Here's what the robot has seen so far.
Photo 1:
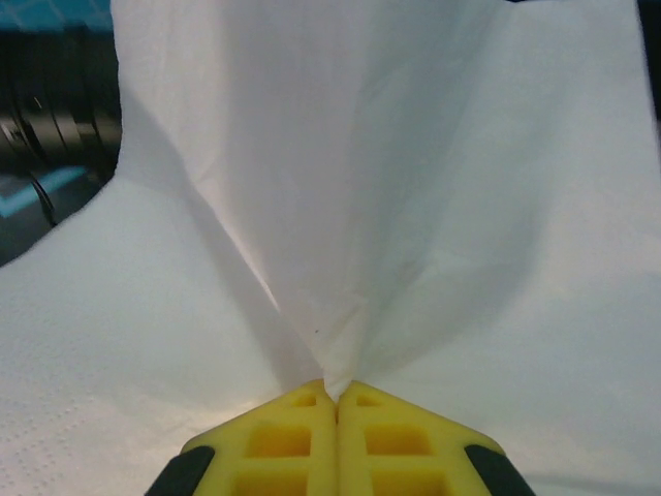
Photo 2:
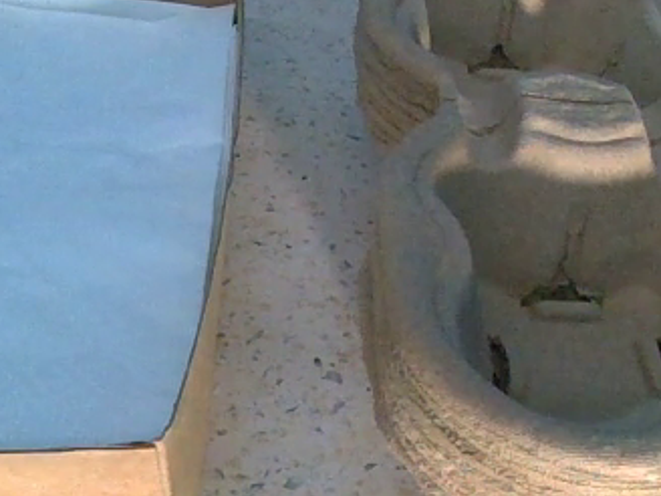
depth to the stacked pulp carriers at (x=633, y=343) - 19.0 centimeters
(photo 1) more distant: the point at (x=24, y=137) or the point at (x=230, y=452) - the point at (x=24, y=137)
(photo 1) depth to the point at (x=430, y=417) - 7.2 centimeters
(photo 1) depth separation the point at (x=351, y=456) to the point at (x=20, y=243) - 46.3 centimeters
